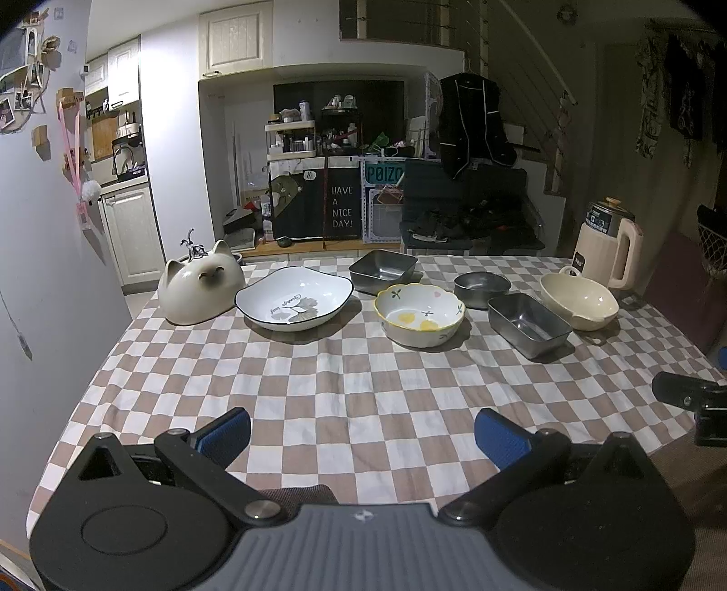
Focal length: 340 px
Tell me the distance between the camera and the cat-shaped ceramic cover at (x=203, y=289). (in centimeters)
53.9 centimeters.
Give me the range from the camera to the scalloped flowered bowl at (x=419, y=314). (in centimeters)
57.2 centimeters.
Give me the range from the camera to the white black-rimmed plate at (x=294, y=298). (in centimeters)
62.8 centimeters.
